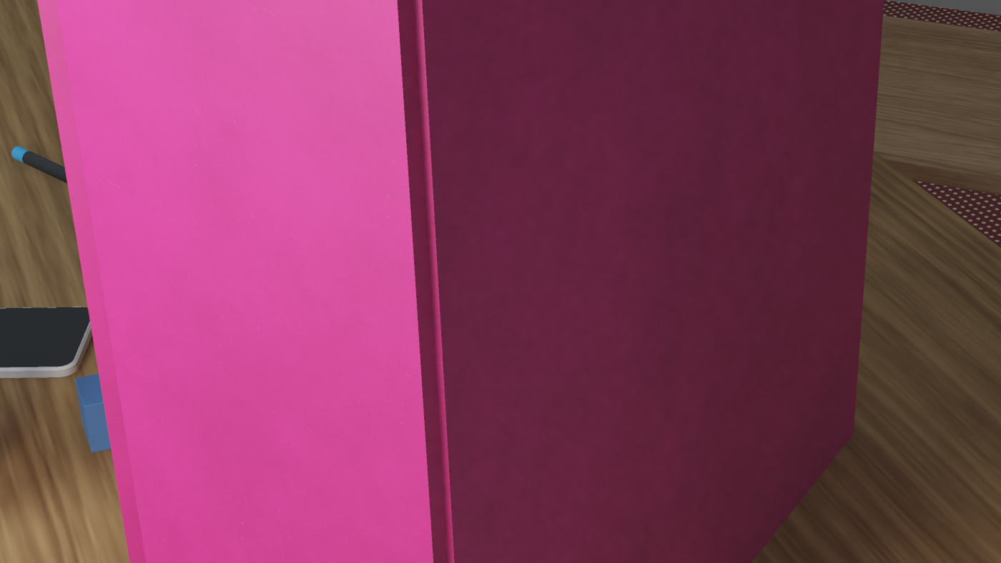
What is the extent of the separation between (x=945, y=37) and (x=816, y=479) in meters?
1.563

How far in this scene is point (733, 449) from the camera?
37.39 inches

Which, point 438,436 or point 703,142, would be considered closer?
point 438,436

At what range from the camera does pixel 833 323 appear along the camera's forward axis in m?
1.035

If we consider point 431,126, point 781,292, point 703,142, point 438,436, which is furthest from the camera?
point 781,292

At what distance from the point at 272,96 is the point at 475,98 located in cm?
6.9

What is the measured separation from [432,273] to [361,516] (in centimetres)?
11.7

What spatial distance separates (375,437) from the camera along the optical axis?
70.2cm

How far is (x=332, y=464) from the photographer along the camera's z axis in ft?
2.367

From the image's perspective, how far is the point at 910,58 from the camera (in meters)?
2.463

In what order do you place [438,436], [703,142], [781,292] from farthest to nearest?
[781,292] > [703,142] > [438,436]

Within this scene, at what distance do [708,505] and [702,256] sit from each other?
0.483 feet

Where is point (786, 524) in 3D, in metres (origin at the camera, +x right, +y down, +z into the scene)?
(0.156, 0.132, 1.043)

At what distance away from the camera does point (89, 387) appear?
112.5 centimetres

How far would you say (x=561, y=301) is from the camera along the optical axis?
0.747 m

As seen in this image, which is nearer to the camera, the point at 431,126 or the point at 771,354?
the point at 431,126

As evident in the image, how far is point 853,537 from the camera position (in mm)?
1030

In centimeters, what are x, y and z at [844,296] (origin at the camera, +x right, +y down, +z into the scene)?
(18.7, 0.8, 103.9)

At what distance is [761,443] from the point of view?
3.227 ft

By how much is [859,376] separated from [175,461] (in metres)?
0.529

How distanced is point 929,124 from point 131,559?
1642 millimetres

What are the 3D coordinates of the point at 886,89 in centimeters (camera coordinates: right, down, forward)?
(48.1, -24.0, 238.4)

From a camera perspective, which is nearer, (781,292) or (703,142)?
(703,142)
